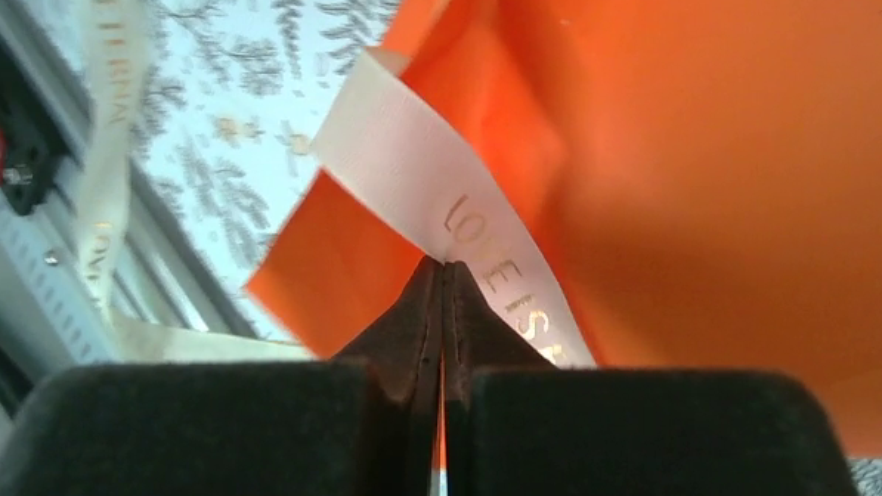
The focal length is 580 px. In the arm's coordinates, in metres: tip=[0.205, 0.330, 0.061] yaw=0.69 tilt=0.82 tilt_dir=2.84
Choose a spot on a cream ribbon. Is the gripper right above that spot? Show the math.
Cream ribbon: pixel (384, 146)
Spot straight below the gripper: (518, 231)
Gap right in the image ≈ -0.007 m
Gap up in the image ≈ 0.033 m
Image right, in the arm's axes = (cos(yaw), sin(yaw)) = (cos(0.69), sin(0.69)) = (0.771, 0.637)
Image up, in the arm's axes = (-sin(yaw), cos(yaw)) = (-0.637, 0.771)
Move = gap right * image right + gap up * image up = -0.007 * (0.771, 0.637) + 0.033 * (-0.637, 0.771) = (-0.026, 0.021) m
Goal = tip + move = (0.205, 0.330) + (-0.026, 0.021) = (0.179, 0.351) m
Distance to move = sqrt((-0.026)^2 + 0.021^2) = 0.033 m
Lined up (within 0.02 m)? 0.033 >= 0.02, so no
